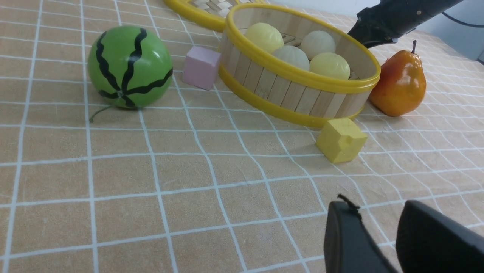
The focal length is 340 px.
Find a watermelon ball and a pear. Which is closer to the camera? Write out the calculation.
Watermelon ball: pixel (129, 66), depth ≈ 28.5 cm
Pear: pixel (401, 75), depth ≈ 46.9 cm
Depths: 28.5 < 46.9
Answer: watermelon ball
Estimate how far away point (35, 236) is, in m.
0.212
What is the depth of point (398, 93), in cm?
47.1
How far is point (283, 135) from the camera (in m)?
0.382
